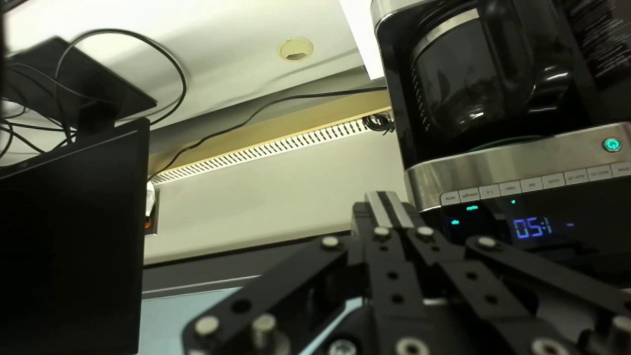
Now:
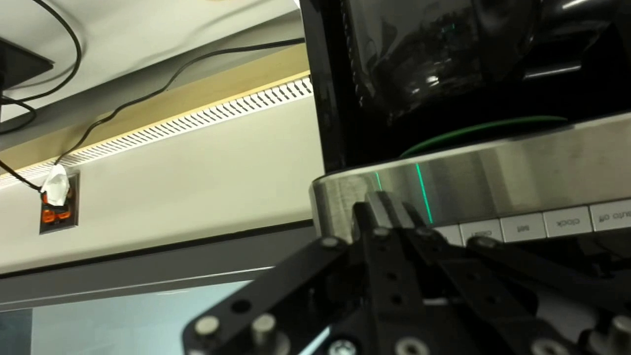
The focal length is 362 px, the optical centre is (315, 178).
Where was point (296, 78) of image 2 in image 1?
[352, 119]
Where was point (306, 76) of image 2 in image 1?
[361, 117]
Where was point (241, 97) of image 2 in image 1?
[306, 132]
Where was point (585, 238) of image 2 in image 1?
[557, 189]
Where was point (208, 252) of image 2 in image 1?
[273, 254]
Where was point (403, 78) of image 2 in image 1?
[454, 115]
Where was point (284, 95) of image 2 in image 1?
[340, 132]
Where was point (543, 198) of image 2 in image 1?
[536, 169]
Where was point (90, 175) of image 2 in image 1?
[169, 193]
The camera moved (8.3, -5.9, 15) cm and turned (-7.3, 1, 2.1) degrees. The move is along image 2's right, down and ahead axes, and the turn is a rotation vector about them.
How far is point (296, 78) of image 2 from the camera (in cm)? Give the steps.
In image 1: (352, 119)
Lens distortion: small
With the camera's turn undone = (352, 119) rotated by (7.3, -1, -2.1) degrees = (344, 69)
Parallax in x = 344 − 296 = 48 px
Pixels from centre = 344 − 315 = 29 px
Depth = (focal length × move right − pixels from centre × move ahead) / parallax = (362 × 8.3 − 29 × 15) / 48 = (3004.6 − 435) / 48 = 2569.6 / 48 = 53.5 cm
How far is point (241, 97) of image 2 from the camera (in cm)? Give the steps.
In image 1: (306, 132)
Lens distortion: small
With the camera's turn undone = (306, 132) rotated by (7.3, -1, -2.1) degrees = (297, 85)
Parallax in x = 297 − 241 = 56 px
Pixels from centre = 297 − 315 = -18 px
Depth = (focal length × move right − pixels from centre × move ahead) / parallax = (362 × 8.3 − (-18) × 15) / 56 = (3004.6 − (-270)) / 56 = 3274.6 / 56 = 58.5 cm
